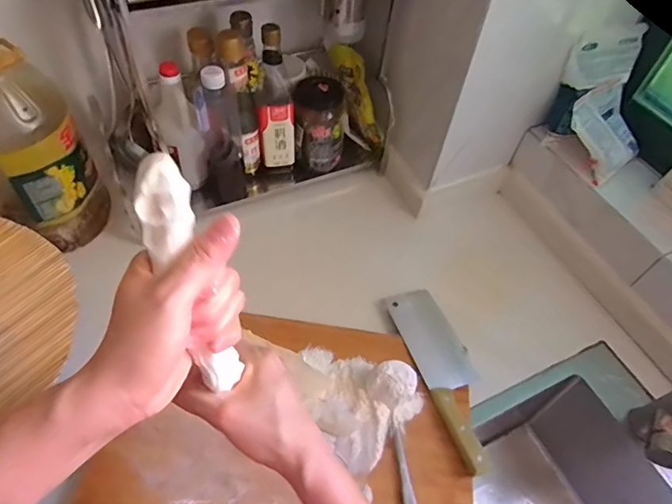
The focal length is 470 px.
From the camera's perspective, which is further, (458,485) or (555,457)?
(555,457)

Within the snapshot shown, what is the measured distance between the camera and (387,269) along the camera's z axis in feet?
3.376

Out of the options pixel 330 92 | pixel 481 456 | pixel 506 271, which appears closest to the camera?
pixel 481 456

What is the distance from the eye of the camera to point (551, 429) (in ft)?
2.719

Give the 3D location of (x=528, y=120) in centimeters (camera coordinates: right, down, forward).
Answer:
(33.8, -23.0, 82.1)

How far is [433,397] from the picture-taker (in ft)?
2.112

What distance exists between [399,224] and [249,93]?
1.312 feet

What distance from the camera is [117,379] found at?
26.8cm

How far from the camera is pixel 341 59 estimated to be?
2.714 feet

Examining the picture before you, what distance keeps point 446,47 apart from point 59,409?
0.753 meters

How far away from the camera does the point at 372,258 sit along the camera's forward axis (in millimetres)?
1034

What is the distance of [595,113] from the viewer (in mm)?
767

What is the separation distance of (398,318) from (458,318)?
22.5 centimetres

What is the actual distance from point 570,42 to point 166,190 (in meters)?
0.679

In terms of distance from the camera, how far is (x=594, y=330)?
0.754 metres

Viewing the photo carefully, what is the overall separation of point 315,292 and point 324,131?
409mm

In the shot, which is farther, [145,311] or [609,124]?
[609,124]

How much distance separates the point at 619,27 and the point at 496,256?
1.367ft

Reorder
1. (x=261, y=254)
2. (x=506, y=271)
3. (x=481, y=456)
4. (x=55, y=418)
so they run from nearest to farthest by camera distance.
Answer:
(x=55, y=418) → (x=481, y=456) → (x=506, y=271) → (x=261, y=254)

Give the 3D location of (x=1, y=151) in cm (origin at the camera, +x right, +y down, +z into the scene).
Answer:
(-46.1, -13.8, 64.7)

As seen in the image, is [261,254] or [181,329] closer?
[181,329]

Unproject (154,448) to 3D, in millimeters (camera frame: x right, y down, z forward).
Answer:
(-226, 244, 584)

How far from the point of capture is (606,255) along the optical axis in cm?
76.2
